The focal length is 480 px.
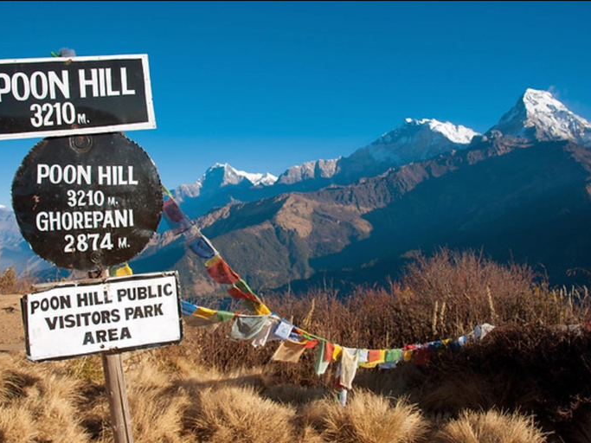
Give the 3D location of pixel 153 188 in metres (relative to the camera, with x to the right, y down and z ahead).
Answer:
(-0.90, -0.21, 3.05)

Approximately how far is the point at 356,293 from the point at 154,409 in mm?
7355

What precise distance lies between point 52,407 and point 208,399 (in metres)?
1.45

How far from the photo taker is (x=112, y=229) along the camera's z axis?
2936 mm

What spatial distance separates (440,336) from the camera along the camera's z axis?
7.72 metres

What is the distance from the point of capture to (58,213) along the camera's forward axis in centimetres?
283

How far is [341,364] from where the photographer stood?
5507mm

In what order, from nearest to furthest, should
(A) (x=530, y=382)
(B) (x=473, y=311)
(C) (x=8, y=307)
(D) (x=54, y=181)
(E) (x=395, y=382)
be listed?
(D) (x=54, y=181) < (A) (x=530, y=382) < (E) (x=395, y=382) < (B) (x=473, y=311) < (C) (x=8, y=307)

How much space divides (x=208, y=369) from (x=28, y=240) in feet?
16.3

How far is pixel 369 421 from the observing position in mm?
4412

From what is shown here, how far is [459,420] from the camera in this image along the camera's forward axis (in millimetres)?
4553

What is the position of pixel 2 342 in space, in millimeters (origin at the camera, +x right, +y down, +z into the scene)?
(-4754, 1957, 7719)

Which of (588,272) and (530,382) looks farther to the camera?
(588,272)

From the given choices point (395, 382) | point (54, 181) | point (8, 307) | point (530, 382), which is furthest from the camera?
point (8, 307)

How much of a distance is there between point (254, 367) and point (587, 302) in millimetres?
4973

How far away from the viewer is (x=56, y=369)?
223 inches

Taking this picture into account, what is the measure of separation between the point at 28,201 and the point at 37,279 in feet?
48.9

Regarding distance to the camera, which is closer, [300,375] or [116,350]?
[116,350]

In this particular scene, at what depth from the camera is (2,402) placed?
468 centimetres

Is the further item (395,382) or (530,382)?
(395,382)

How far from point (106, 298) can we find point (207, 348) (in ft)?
17.1

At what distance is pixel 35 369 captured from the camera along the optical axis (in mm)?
5541

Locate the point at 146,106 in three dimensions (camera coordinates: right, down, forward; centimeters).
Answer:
(-94, -72, 301)
